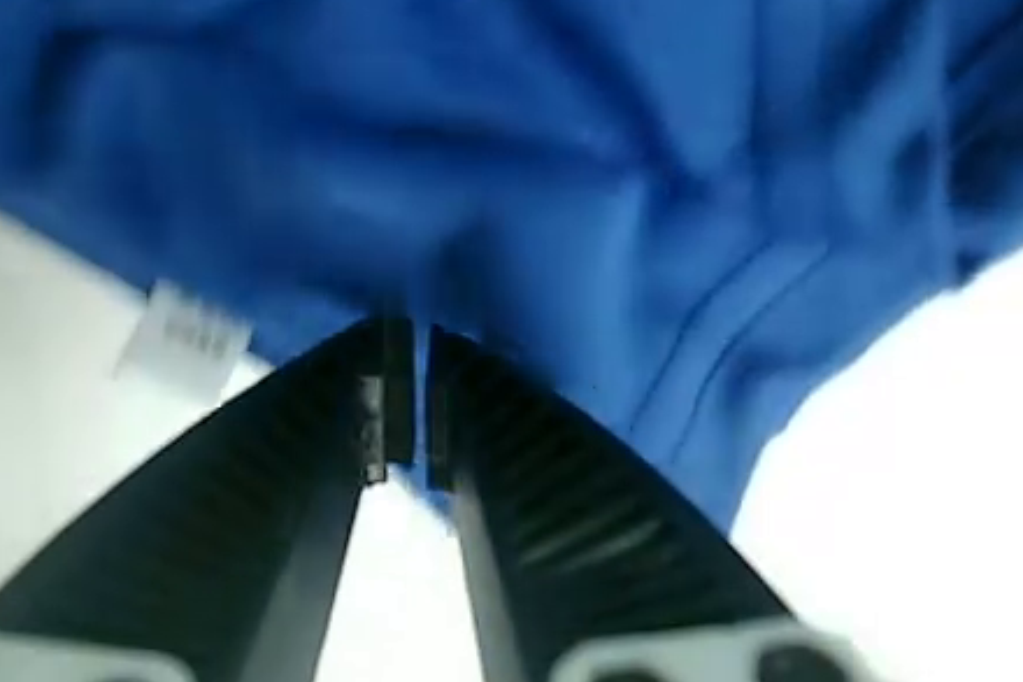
Prompt: gripper aperture needed for the small white label?
Response: 0.6 in

Prompt: What is the distance between the camera and the small white label?
Response: 6.1 in

